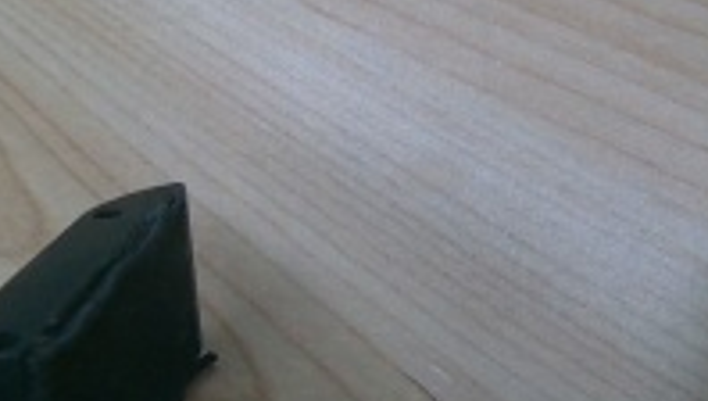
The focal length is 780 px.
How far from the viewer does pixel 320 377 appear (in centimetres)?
10.7

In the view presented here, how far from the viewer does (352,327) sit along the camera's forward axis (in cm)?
10.9

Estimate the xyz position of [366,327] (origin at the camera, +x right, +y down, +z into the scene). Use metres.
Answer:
(0.002, 0.018, 0.109)

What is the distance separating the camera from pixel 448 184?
11.7 centimetres

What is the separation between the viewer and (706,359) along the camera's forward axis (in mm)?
103

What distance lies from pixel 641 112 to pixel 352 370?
6.0 cm

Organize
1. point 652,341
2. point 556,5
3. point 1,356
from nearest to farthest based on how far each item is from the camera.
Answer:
point 1,356
point 652,341
point 556,5

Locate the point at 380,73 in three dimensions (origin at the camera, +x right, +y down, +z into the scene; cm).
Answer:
(0.5, -2.1, 12.6)

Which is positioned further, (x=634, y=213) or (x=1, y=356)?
(x=634, y=213)

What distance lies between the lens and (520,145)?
11.9cm

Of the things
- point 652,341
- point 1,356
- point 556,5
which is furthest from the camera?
point 556,5

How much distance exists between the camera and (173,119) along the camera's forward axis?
4.92 inches

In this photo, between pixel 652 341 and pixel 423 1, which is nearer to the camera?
pixel 652 341

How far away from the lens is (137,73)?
0.425ft

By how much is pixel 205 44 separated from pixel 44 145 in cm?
2.9

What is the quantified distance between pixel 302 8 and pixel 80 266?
0.073 metres

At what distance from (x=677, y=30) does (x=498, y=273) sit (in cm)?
5.4

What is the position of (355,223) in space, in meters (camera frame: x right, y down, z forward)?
(0.001, 0.003, 0.116)

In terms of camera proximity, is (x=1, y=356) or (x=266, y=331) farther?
(x=266, y=331)

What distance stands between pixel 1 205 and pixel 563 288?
84 mm

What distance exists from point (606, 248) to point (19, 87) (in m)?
0.096

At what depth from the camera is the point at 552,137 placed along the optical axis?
11.9 centimetres

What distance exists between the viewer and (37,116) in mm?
127
